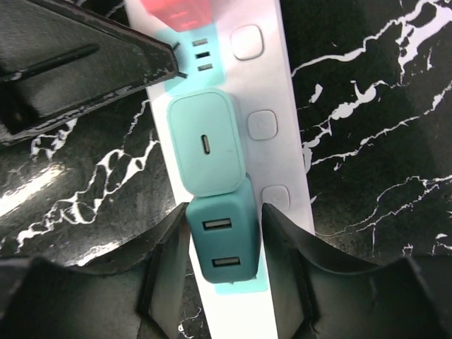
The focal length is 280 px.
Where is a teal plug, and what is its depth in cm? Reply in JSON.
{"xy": [223, 222], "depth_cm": 11.6}
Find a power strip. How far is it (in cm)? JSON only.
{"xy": [248, 26], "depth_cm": 13.7}
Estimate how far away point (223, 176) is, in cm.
11.3
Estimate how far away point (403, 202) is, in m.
0.175
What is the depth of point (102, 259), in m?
0.076
